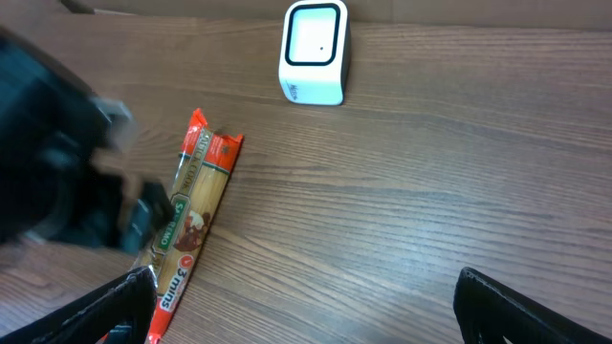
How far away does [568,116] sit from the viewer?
364 millimetres

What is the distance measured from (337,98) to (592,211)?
318mm

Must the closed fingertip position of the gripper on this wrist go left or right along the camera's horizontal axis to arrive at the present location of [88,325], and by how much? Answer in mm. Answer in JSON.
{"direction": "left", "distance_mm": 46}

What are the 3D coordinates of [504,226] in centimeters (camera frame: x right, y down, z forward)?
(22.3, 6.3, 34.2)

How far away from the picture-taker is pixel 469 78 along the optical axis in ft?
1.362

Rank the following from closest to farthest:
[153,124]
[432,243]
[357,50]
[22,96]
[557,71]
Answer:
[22,96] → [432,243] → [557,71] → [357,50] → [153,124]

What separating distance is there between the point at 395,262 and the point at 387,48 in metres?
0.313

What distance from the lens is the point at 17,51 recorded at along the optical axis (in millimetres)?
167

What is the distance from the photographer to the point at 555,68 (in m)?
0.389

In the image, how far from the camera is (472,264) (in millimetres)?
338

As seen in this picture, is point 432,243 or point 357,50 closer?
point 432,243

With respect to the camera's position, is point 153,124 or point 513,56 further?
point 153,124

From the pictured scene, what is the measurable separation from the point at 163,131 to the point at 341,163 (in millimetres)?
322

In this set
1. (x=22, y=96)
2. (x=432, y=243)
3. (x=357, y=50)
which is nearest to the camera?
(x=22, y=96)

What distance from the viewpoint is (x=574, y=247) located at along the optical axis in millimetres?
318

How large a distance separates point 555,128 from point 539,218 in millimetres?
113

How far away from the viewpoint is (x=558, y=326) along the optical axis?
2.38 inches

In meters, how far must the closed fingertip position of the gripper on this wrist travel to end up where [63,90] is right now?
0.179

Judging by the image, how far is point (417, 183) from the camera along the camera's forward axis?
15.17 inches

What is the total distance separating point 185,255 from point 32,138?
0.268m

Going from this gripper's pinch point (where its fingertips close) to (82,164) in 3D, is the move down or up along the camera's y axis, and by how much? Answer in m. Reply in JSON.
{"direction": "up", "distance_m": 0.040}

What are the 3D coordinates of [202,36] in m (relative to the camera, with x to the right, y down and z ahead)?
(-0.196, -0.259, 0.598)

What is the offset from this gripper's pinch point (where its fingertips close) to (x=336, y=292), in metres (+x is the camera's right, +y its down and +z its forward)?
(0.039, 0.110, 0.272)

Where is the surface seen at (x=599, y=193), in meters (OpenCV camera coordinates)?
(0.316, 0.024, 0.329)

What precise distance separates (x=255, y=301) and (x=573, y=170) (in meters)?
0.400

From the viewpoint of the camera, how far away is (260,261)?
406mm
